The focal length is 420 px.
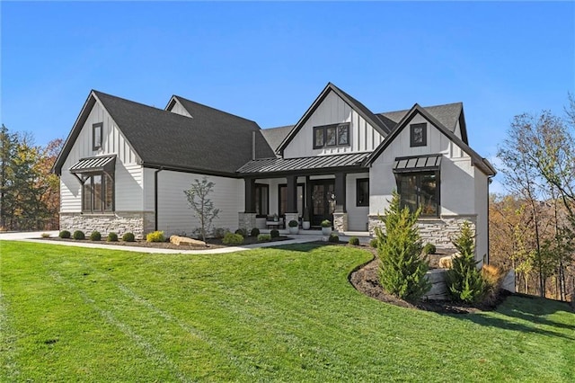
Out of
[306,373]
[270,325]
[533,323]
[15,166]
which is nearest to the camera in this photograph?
[306,373]

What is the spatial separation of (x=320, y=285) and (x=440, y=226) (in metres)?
7.50

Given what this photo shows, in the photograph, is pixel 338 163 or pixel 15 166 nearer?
pixel 338 163

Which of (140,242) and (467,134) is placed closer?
(140,242)

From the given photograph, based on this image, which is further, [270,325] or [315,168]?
[315,168]

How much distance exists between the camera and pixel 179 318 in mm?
7281

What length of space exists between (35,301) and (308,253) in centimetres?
864

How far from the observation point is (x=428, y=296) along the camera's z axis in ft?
40.1

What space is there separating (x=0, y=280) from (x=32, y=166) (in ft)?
107

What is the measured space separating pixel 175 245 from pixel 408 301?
359 inches

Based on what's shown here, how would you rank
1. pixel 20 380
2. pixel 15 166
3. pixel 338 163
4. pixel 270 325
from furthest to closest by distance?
pixel 15 166
pixel 338 163
pixel 270 325
pixel 20 380

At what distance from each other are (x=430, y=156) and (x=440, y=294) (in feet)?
20.2

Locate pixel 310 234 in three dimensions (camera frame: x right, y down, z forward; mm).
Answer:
(1135, 2114, 20562)

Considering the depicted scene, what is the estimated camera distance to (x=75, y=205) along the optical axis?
2091 centimetres

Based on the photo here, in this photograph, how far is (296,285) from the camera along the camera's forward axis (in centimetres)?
1062

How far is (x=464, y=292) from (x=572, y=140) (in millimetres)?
15061

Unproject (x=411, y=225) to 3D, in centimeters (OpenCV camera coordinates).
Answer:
(332, 91, 1116)

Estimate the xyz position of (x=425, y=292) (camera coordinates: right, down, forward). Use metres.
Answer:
(3.65, 2.68, 10.99)

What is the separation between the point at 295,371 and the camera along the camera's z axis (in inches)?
225

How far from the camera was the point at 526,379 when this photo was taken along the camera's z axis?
673 centimetres

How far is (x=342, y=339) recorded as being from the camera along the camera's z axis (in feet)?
23.7

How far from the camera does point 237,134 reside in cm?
2648

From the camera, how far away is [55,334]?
20.2 ft
